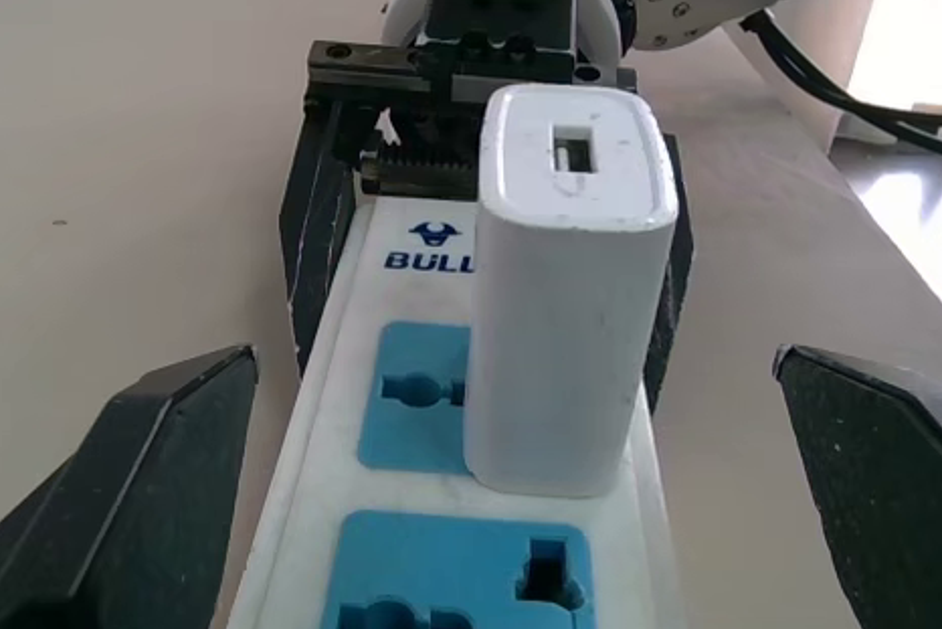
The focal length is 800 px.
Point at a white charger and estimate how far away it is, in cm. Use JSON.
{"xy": [577, 211], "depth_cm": 9.1}
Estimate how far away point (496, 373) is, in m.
0.102
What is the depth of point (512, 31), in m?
0.182
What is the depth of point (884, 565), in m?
0.079
